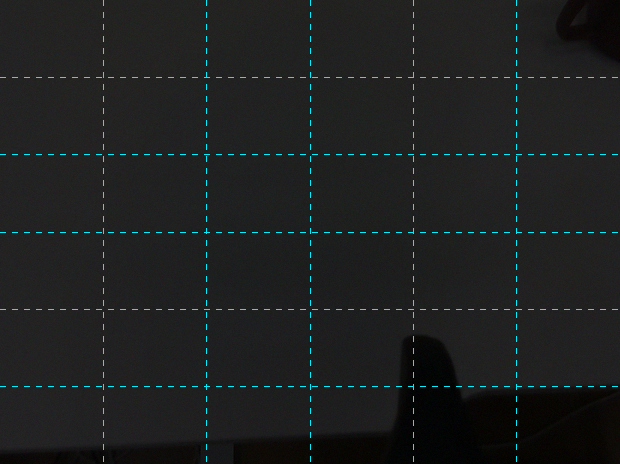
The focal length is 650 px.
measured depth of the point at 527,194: 52.6 cm
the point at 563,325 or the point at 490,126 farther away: The point at 490,126
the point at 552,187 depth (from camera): 52.7 cm
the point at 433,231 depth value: 51.8 cm
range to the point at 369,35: 60.5 cm
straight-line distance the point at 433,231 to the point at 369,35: 20.7 cm
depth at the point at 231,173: 55.3 cm
